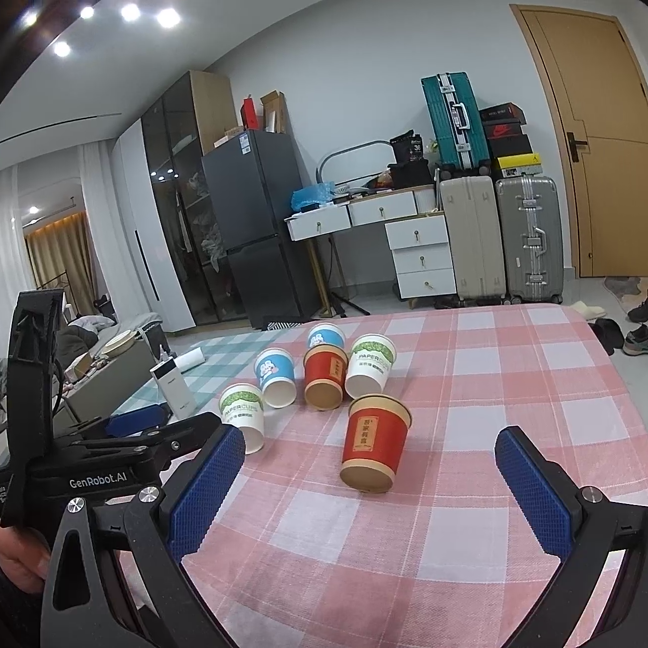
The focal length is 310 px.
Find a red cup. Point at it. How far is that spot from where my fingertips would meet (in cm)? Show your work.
Where the fingertips would meet: at (371, 428), depth ≈ 12.9 cm
Red cup: at (379, 421), depth ≈ 29.7 cm
Ahead = object depth - fingertip depth = 29.7 - 12.9 = 16.8 cm
Right of the fingertips ≈ 1.0 cm
Down from the fingertips ≈ 4.0 cm
Distance = √(ahead² + right² + down²) = √(16.8² + 1.0² + 4.0²) = 17.3 cm
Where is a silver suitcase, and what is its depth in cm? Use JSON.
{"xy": [529, 199], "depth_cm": 134.4}
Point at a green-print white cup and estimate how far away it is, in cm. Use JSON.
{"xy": [241, 405], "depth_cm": 38.3}
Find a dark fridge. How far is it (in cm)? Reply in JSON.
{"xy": [251, 174], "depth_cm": 169.3}
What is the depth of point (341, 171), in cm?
197.7
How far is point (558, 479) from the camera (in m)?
0.072
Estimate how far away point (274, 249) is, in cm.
192.3
